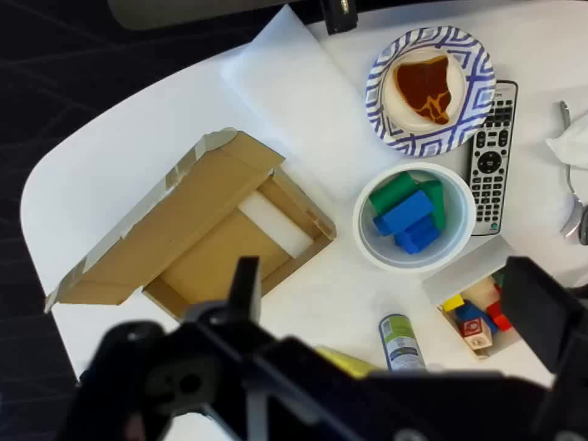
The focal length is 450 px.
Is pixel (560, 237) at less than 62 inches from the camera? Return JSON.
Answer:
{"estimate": true}
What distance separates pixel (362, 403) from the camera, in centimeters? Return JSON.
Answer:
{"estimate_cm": 7.7}
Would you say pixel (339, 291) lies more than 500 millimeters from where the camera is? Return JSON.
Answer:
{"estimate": true}
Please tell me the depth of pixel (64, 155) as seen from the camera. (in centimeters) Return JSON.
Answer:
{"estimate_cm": 62.1}
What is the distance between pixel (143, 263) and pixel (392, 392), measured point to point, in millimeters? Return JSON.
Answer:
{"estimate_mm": 534}
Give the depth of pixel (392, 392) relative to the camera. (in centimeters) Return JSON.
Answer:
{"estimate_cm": 8.8}
